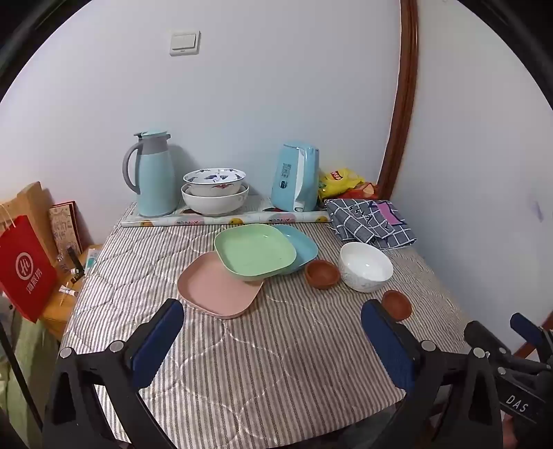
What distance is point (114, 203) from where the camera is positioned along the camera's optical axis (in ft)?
2.02

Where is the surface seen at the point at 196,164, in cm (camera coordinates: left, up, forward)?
(25.0, 24.9, 63.2)

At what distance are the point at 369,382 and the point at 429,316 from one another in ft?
0.77

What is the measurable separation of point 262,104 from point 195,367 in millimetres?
692

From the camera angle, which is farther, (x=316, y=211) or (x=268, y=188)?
(x=268, y=188)

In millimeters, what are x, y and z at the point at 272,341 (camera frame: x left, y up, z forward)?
(1, -158, 306)

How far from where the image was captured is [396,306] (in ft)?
1.20

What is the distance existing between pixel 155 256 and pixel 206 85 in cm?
51.3

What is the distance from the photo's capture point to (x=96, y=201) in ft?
1.91

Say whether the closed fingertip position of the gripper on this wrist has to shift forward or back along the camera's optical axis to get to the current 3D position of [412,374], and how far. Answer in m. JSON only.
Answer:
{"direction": "back", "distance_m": 0.075}

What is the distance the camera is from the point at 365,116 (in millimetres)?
650

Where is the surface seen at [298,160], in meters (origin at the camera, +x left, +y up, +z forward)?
(-0.070, 0.220, 0.557)

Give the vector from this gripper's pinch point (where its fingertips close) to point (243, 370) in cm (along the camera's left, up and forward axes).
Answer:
(4.2, -15.1, 13.1)

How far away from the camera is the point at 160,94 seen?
1.534 feet

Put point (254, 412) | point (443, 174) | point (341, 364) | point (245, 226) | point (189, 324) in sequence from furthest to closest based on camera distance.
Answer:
point (443, 174) → point (245, 226) → point (189, 324) → point (341, 364) → point (254, 412)

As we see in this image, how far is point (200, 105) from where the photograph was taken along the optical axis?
527mm

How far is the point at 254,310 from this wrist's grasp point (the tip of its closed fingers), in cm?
24.2

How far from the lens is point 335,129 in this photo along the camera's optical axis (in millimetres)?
665

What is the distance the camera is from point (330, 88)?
1.873 ft

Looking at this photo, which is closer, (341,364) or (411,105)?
(341,364)

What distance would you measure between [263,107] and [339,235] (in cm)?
45.7

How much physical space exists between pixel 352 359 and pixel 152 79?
0.85 metres

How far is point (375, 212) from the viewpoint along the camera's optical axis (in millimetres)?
604

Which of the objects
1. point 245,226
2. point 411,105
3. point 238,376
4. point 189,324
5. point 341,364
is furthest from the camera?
point 411,105

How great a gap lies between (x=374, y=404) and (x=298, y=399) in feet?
0.40

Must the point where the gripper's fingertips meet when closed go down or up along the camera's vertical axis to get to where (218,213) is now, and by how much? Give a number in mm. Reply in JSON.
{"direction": "up", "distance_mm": 107}

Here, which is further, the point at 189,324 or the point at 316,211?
the point at 316,211
